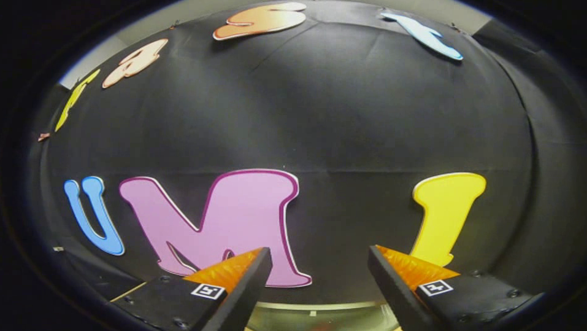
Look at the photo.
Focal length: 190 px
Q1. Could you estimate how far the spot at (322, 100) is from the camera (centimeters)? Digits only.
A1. 22.6

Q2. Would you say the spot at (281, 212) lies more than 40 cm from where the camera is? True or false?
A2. False.

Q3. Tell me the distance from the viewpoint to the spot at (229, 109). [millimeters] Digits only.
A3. 235

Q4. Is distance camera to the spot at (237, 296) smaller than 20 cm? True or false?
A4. True.

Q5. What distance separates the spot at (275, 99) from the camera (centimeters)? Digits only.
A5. 23.0

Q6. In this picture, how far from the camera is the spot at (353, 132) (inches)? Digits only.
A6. 9.0

